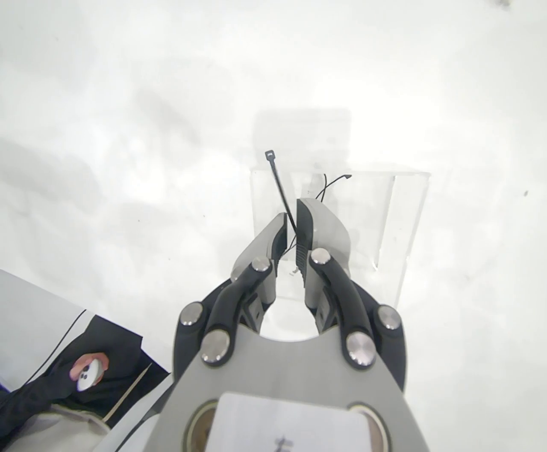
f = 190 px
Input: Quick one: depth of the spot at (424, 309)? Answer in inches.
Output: It's 6.3in away.
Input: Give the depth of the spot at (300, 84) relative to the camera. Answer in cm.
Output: I'd estimate 12.3cm.
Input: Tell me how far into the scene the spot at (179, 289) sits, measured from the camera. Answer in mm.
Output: About 214mm from the camera.
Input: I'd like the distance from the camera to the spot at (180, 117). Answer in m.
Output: Looks like 0.148m.
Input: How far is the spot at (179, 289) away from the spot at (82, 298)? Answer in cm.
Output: About 16.7cm apart.
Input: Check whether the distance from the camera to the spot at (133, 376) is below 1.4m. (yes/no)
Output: Yes
